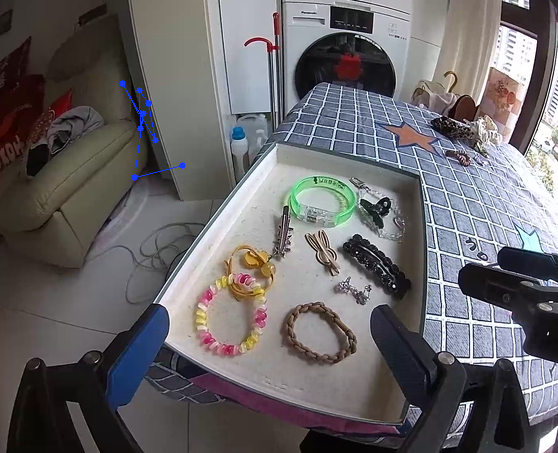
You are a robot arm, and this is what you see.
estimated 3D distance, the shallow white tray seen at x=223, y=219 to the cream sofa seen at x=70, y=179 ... 661 millimetres
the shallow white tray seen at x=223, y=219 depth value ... 255 millimetres
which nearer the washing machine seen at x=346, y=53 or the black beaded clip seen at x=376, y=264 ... the black beaded clip
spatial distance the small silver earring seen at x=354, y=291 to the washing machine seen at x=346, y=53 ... 1075 millimetres
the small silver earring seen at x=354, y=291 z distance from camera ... 213 millimetres
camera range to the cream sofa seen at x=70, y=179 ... 534 millimetres
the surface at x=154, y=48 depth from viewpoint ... 576 millimetres
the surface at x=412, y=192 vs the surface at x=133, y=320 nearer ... the surface at x=412, y=192
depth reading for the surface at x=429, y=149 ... 409 millimetres
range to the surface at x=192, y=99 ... 757 millimetres
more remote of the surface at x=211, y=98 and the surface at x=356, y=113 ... the surface at x=211, y=98
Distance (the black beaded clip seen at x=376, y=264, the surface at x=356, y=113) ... 412 millimetres
